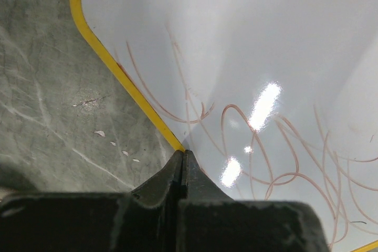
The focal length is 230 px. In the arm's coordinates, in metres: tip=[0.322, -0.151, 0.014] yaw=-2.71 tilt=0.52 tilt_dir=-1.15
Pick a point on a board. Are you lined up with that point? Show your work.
Board: pixel (297, 78)
Going straight down, the gripper lands at: (184, 149)
Offset right in the picture ≈ 0.069 m
Offset up in the picture ≈ 0.049 m
Picture right, in the arm's axes = (cos(yaw), sin(yaw)) = (cos(-2.71), sin(-2.71)) = (-0.908, -0.418)
Picture up, in the arm's axes = (-sin(yaw), cos(yaw)) = (0.418, -0.908)
Move = offset right × picture right + offset up × picture up = 0.069 × (-0.908, -0.418) + 0.049 × (0.418, -0.908) = (-0.042, -0.073) m
Goal = tip + move = (0.322, -0.151) + (-0.042, -0.073) = (0.280, -0.224) m
Length of the move = √((-0.042)² + (-0.073)²) = 0.084 m
Lined up (within 0.02 m)? 0.084 ≥ 0.02, so no
